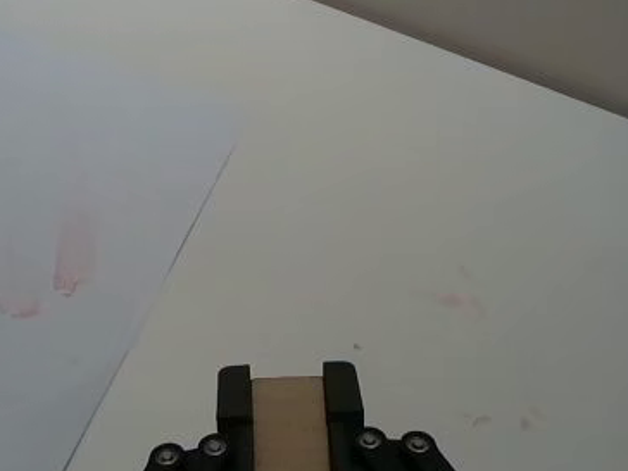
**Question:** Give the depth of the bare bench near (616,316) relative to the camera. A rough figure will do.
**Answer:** Approximately 30 cm.

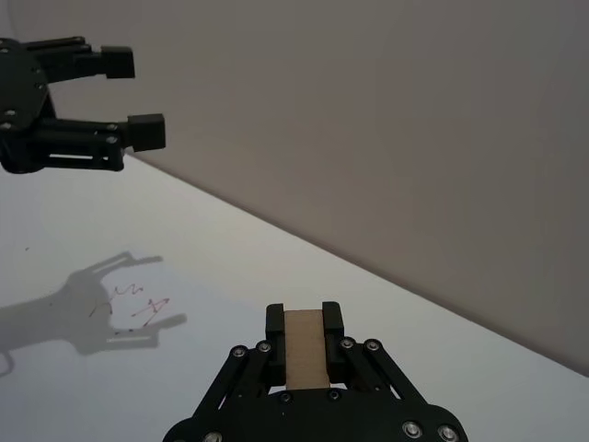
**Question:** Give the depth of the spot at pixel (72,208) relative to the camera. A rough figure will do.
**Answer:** Approximately 41 cm.

